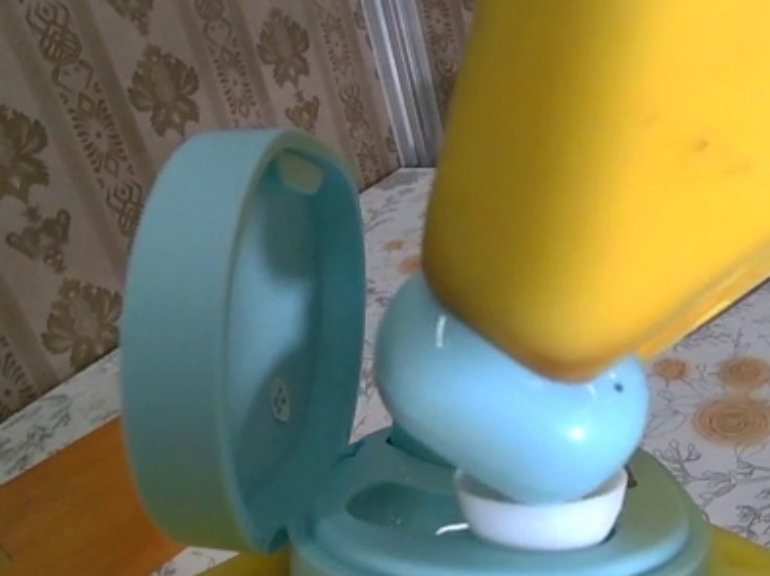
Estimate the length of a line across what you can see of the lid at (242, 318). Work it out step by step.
Real size ≈ 3.6 cm
Endpoints: (227, 547), (256, 132)
Apparent size = √((256 - 227)² + (547 - 132)²) = 416 px
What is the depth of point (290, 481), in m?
0.079
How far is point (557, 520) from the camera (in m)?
0.059
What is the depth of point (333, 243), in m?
0.096
